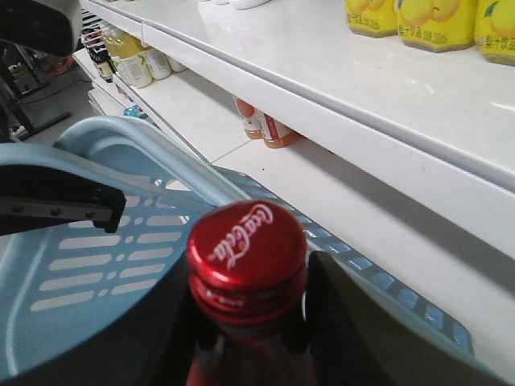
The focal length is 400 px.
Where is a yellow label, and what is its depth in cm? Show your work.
Position in the image: (437, 26)
Endpoints: (398, 25), (473, 25)
Size in pixels = 473 − 398 = 75 px
Physical size ≈ 5.4 cm
Depth = focal length × physical size / size in pixels = 400 × 5.4 / 75 = 28.8 cm
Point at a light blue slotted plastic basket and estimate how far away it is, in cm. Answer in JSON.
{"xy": [72, 277], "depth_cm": 29.2}
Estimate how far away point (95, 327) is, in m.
0.298
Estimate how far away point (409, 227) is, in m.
0.542
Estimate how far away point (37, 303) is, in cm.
26.3
